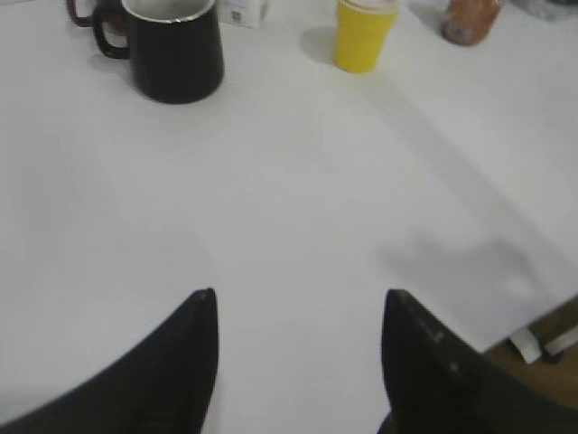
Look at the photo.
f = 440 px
(1) Which is further off, pixel (571, 80) or pixel (70, 306)?
Options: pixel (571, 80) | pixel (70, 306)
Solution: pixel (571, 80)
(2) Which is further off, pixel (7, 78) or pixel (289, 183)?
Options: pixel (7, 78) | pixel (289, 183)
Solution: pixel (7, 78)
(3) Which is further off, pixel (400, 124) or pixel (174, 231)?
Options: pixel (174, 231) | pixel (400, 124)
Solution: pixel (400, 124)
(4) depth of pixel (408, 259)
Options: 34.1cm | 17.0cm | 8.5cm | 68.1cm
Solution: 34.1cm
(5) What is the direct line distance between pixel (7, 78) and pixel (289, 183)?
Options: 15.8cm | 30.1cm
Solution: 30.1cm
